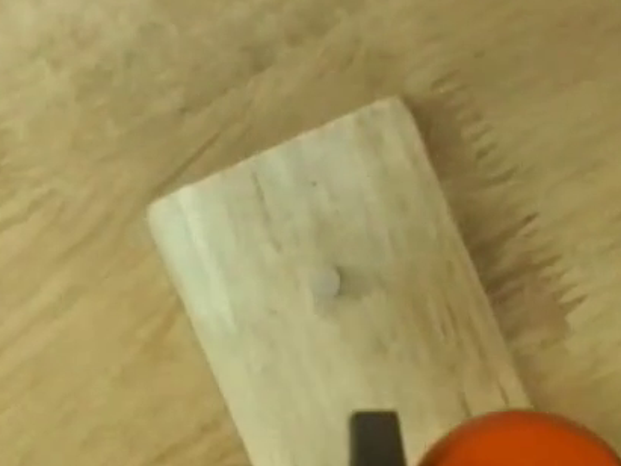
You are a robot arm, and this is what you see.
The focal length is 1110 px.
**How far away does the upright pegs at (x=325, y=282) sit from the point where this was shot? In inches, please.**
8.3 in

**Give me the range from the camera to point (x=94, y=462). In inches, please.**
8.8 in

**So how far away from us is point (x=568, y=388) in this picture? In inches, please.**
8.8 in

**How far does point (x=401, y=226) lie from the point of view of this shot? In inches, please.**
8.4 in

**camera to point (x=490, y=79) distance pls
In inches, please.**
8.9 in

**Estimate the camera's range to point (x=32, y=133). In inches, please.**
8.9 in

